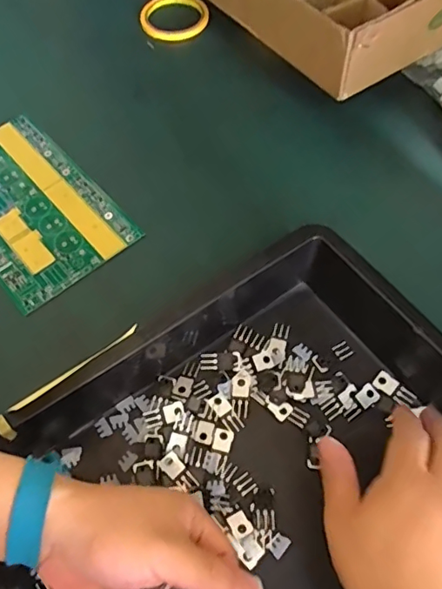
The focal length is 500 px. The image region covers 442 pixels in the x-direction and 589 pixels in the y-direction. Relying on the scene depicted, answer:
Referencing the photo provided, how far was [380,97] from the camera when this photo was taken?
603 mm

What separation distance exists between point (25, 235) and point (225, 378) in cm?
26.1

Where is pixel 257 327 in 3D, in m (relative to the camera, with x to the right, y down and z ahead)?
(0.031, 0.031, 0.462)

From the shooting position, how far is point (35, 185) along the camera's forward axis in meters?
0.55

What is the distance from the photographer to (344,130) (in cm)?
59.5

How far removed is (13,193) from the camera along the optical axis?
21.40 inches

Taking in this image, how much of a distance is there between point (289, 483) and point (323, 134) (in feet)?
1.28

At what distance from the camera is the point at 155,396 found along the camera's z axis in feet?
1.39

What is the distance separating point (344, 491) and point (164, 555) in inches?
5.08

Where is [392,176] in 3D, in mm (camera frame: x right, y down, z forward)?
(184, -128, 575)

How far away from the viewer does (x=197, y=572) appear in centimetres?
27.2

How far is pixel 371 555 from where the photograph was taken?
303 mm

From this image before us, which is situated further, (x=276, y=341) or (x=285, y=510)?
(x=276, y=341)

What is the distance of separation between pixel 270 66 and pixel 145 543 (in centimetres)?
56.6

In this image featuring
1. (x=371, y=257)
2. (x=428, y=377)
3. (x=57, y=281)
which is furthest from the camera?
(x=371, y=257)

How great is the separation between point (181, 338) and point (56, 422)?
0.13 meters

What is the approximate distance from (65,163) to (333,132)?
30.9cm

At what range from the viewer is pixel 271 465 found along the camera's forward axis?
405 millimetres

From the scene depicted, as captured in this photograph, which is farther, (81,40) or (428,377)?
(81,40)

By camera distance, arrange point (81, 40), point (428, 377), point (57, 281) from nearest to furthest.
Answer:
1. point (428, 377)
2. point (57, 281)
3. point (81, 40)

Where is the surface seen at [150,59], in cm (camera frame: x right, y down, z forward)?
(-9.6, -31.2, 67.4)

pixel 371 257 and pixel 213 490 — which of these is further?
pixel 371 257

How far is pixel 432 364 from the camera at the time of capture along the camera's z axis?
44.4 cm
